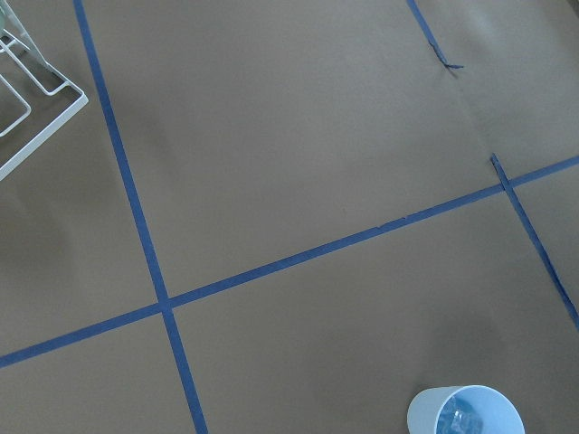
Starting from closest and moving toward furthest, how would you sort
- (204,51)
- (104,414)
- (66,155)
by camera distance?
(104,414)
(66,155)
(204,51)

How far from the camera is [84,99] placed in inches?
17.62

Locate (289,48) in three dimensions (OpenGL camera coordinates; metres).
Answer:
(-0.001, 0.205, -0.504)

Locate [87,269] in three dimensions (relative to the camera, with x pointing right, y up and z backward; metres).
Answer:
(-0.196, -0.049, -0.407)

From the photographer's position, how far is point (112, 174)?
1.427ft

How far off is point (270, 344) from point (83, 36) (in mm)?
398

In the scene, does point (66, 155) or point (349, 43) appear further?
point (349, 43)

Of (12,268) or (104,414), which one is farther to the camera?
(12,268)

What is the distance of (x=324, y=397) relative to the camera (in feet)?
1.314

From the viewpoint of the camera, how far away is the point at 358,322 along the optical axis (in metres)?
0.424

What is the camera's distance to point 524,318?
0.445m

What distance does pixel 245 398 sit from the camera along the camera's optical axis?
392 millimetres

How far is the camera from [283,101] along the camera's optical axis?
48.3 cm

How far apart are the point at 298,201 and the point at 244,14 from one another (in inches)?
9.61

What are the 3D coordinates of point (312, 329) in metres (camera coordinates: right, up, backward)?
(0.022, -0.109, -0.416)

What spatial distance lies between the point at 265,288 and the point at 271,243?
0.154 feet

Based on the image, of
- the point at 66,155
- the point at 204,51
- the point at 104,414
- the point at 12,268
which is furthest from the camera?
the point at 204,51

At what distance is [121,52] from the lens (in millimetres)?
475

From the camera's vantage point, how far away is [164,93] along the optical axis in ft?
1.534

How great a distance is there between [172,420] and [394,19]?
0.522 metres

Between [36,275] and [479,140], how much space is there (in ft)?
1.637

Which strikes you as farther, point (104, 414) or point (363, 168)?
point (363, 168)

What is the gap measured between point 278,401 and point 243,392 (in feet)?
0.109
